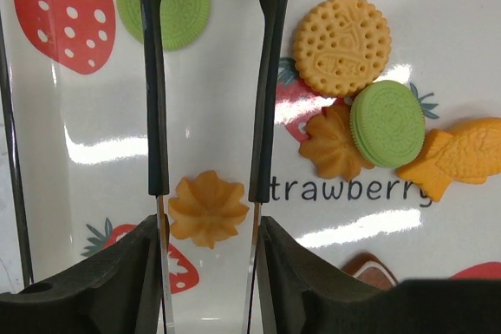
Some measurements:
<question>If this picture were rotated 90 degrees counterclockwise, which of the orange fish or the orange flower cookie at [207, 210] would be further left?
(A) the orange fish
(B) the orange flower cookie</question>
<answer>A</answer>
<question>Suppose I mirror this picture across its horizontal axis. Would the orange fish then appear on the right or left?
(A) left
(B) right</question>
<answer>B</answer>
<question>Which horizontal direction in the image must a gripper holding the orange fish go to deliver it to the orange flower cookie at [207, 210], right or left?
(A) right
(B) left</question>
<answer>B</answer>
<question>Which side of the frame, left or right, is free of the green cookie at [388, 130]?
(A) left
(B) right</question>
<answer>A</answer>
